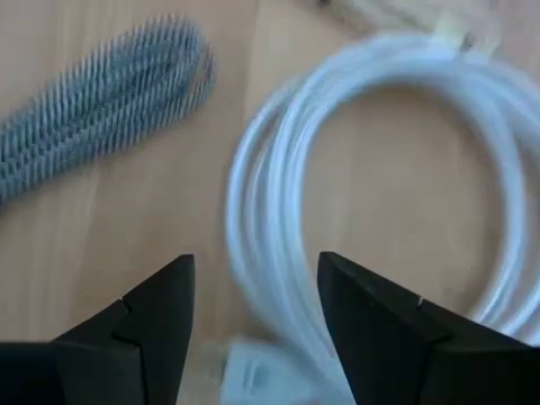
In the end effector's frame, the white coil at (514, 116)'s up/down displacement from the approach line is 1.4 inches up.
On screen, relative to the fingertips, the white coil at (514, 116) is higher.
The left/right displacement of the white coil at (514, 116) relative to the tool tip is 4.7 inches to the right.
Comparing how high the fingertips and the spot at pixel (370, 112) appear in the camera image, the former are lower.
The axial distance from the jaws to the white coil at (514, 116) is 2.6 inches.
